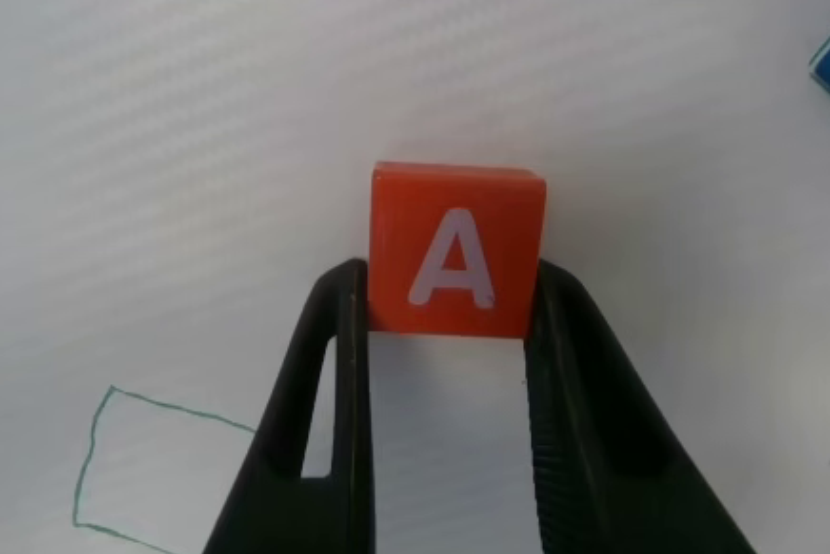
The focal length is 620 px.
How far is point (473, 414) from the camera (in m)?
0.13
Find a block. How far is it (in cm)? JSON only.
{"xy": [457, 214], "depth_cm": 10.1}
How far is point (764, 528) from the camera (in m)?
0.13
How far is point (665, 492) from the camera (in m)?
0.07
